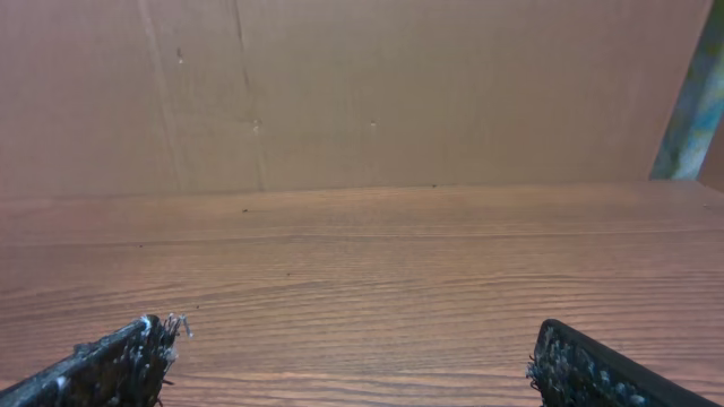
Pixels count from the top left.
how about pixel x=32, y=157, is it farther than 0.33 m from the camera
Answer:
Yes.
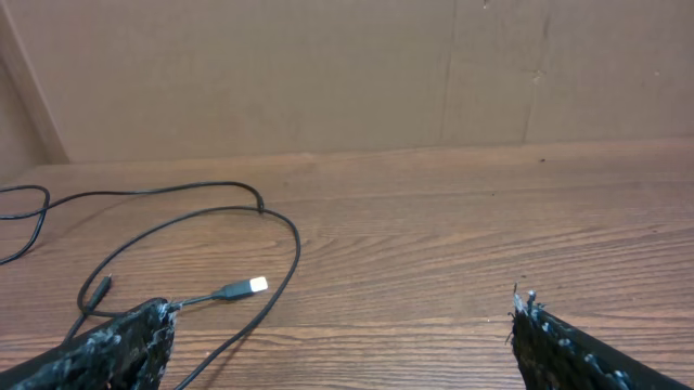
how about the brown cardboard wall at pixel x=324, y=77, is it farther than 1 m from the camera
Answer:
No.
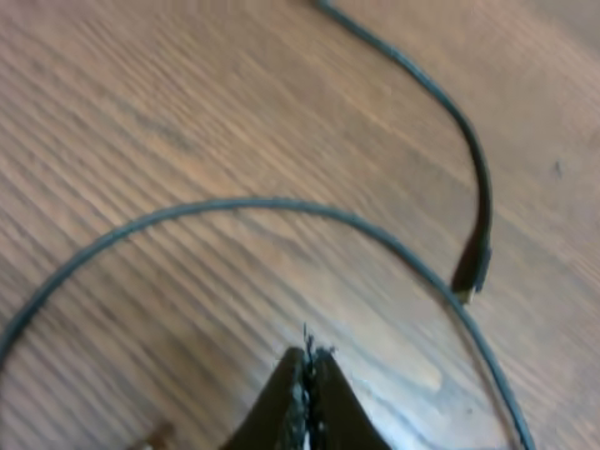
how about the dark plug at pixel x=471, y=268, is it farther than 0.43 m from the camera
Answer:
No.
